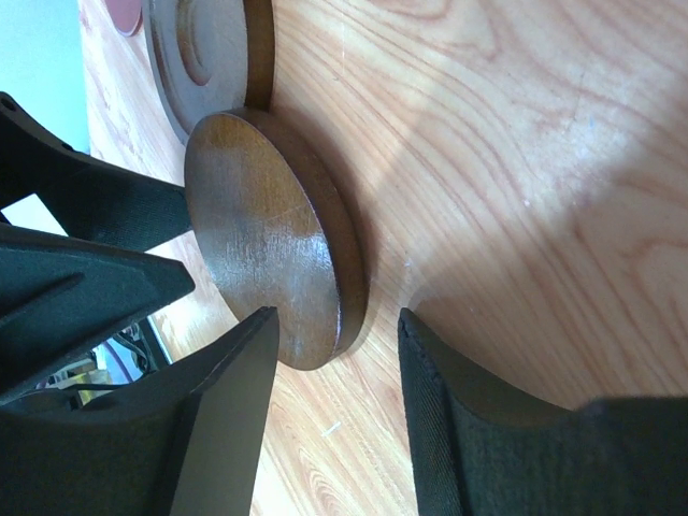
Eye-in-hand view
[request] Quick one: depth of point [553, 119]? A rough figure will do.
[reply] Depth: 0.10 meters.
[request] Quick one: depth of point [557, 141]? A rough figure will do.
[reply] Depth: 0.10 meters.
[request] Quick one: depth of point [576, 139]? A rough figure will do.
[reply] Depth: 0.09 meters.
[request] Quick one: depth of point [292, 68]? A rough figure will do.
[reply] Depth: 0.16 meters.
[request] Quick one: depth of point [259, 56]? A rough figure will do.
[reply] Depth: 0.17 meters.
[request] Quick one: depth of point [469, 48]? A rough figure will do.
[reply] Depth: 0.11 meters.
